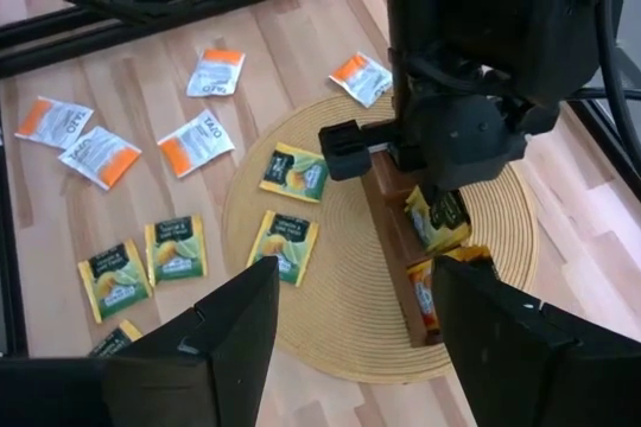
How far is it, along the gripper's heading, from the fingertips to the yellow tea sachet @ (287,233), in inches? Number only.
12.4
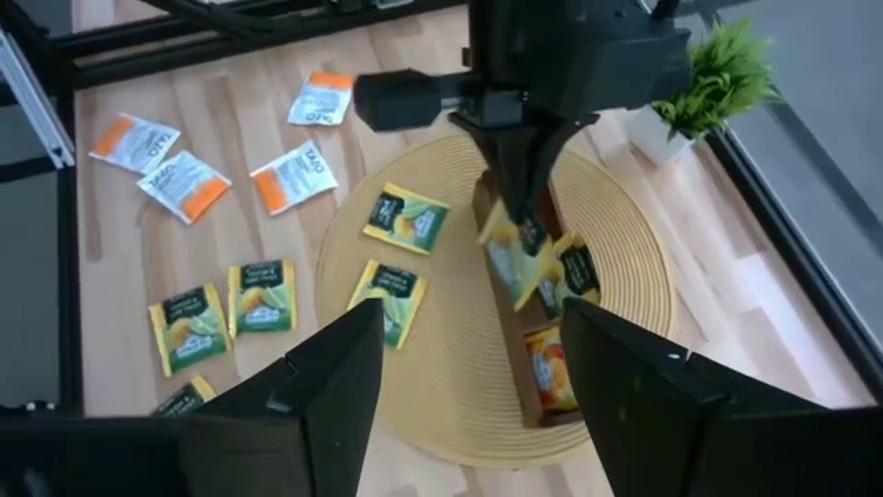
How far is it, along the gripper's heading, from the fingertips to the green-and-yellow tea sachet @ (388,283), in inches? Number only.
12.6
